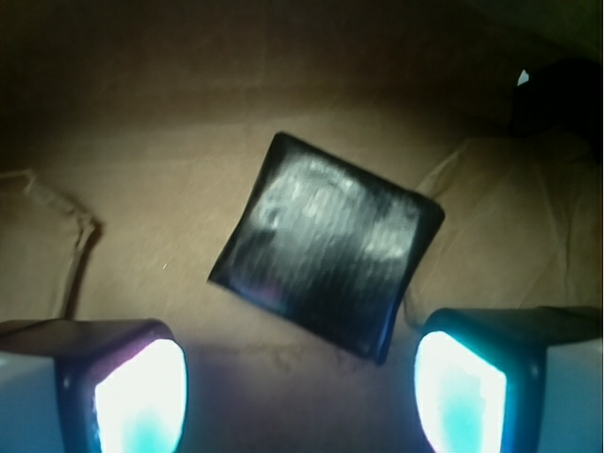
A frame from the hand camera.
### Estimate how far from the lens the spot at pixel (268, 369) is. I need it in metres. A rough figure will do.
0.09

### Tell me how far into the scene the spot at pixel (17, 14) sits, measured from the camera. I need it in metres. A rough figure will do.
0.07

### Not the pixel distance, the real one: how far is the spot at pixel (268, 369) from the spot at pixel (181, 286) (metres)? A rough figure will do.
0.03

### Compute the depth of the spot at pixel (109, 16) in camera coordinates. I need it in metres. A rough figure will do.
0.08

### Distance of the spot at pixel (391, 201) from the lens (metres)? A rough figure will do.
0.08

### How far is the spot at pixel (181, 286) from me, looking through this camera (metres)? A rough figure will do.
0.09

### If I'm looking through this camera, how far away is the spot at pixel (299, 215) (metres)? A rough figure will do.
0.08

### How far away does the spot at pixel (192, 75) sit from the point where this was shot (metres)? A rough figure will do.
0.09

